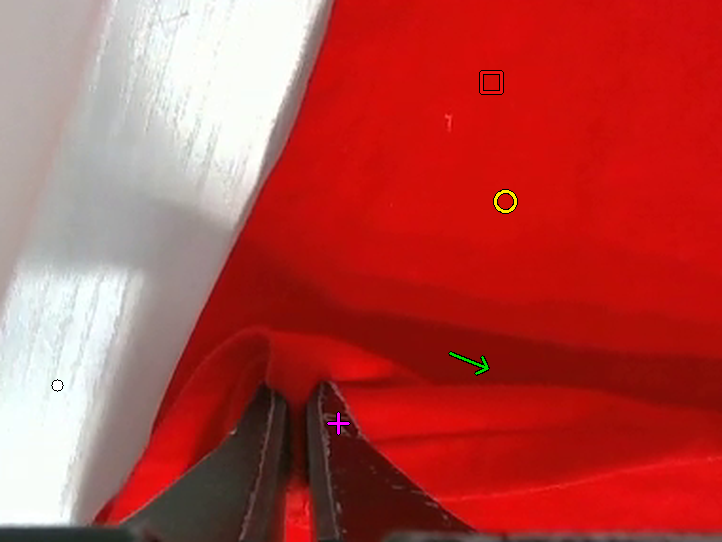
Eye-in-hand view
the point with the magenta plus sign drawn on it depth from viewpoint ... 4.5 inches
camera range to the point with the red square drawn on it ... 6.7 inches
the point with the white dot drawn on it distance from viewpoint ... 6.4 inches
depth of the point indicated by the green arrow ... 8.2 inches
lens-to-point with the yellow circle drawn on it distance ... 7.3 inches
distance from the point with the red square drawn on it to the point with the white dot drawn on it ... 4.7 inches
